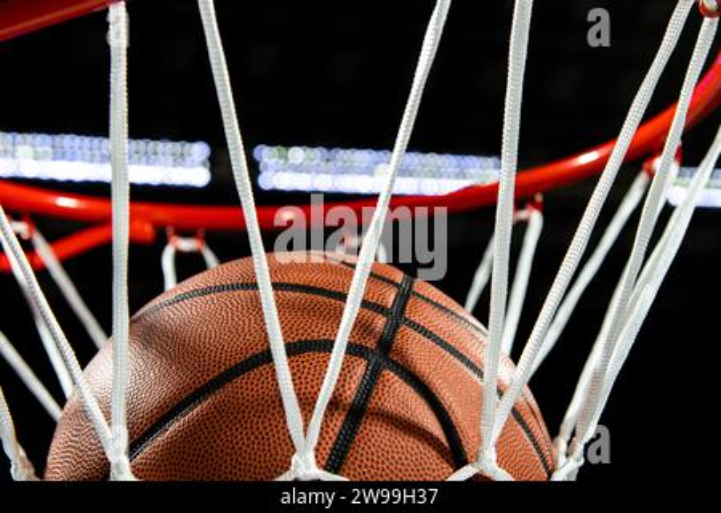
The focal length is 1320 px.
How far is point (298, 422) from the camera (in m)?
0.564
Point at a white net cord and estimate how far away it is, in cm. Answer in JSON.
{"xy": [593, 263], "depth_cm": 79.4}
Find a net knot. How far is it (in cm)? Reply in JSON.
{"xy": [119, 456], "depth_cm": 57.5}
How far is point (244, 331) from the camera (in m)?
0.606
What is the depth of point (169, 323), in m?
0.626
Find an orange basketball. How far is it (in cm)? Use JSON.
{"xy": [242, 398], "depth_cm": 58.3}
